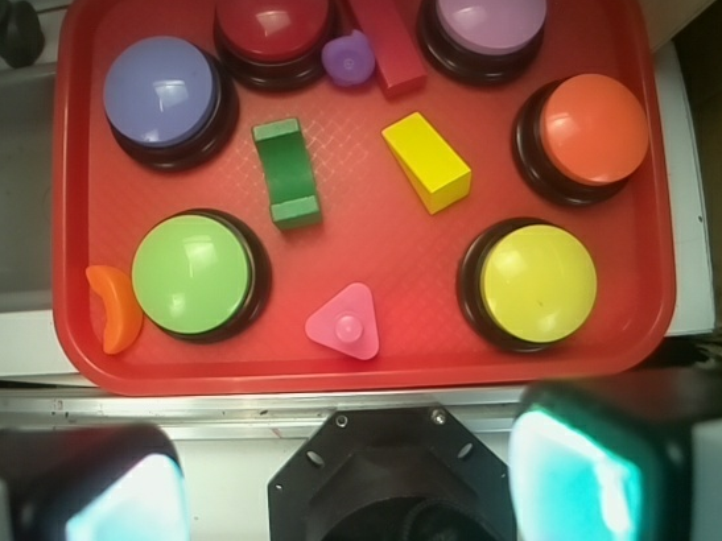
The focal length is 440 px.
1. What's the distance from my viewpoint to the spot at (312, 411), in cm? Reply in plain English.
The distance between the lens and the spot at (312, 411) is 28.3 centimetres.
2. how far away is the spot at (283, 367) from the camera in this shot
Report lengths in cm. Reply in plain English.
The camera is separated from the spot at (283, 367) by 28.0 centimetres.
3. How far from the camera would you say the spot at (20, 246) is, in cm? Reply in plain English.
The spot at (20, 246) is at a depth of 31.3 centimetres.
4. The spot at (358, 347) is less than 40 centimetres from camera, true?
Yes
5. What's the range from the camera to the spot at (551, 3), in cm? Reply in plain English.
From the lens, the spot at (551, 3) is about 30.4 centimetres away.
